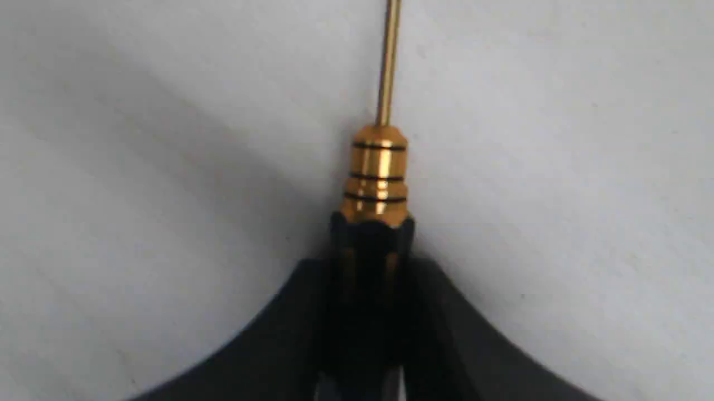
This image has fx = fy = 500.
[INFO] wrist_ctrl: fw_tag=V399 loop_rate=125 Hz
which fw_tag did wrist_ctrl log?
wrist_ctrl logged fw_tag V399.
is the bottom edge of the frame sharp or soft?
soft, blurry
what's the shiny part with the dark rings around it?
gold metal collar of a thin-shafted tool
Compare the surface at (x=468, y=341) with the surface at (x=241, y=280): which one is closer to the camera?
surface at (x=468, y=341)
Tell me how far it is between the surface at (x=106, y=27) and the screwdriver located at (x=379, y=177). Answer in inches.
2.6
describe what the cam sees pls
A gold-coloured tool with a thin shaft sits at the black gripper fingers, over a plain pale surface.
